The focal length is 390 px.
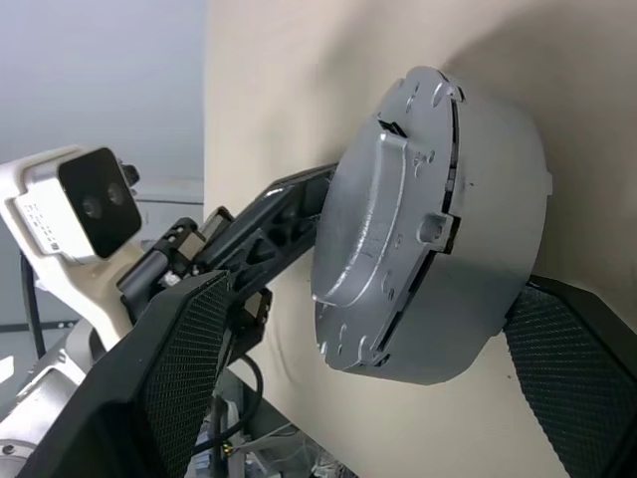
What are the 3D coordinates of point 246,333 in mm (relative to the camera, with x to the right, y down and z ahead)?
(-31, 43, 182)

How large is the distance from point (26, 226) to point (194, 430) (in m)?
0.110

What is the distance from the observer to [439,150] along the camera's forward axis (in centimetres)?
7.7

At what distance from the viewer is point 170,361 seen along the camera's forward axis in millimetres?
65

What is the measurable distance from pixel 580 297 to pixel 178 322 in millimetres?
74

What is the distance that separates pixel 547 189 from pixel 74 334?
0.192 metres

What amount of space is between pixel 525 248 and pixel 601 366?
0.084 ft

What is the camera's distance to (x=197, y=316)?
0.257 feet

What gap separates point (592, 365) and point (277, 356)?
273mm

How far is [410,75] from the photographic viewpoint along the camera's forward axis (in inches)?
4.00

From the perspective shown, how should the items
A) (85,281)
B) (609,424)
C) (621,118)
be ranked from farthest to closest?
1. (85,281)
2. (621,118)
3. (609,424)

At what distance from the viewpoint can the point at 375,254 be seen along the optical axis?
0.086 m

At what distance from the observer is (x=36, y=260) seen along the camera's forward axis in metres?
0.143

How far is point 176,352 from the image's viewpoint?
67 millimetres

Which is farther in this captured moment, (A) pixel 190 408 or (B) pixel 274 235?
(B) pixel 274 235

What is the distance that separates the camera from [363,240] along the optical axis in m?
0.086

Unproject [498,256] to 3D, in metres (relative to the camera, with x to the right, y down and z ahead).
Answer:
(0.037, 0.003, 0.078)

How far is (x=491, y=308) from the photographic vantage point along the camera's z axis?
8.2 centimetres

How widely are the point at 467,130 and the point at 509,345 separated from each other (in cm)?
4.7

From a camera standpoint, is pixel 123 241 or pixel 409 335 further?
pixel 123 241

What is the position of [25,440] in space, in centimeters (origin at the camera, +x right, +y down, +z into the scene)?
(-13.9, 9.7, 18.8)

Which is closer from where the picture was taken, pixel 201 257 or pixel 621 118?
pixel 621 118

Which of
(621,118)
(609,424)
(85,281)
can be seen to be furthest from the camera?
(85,281)
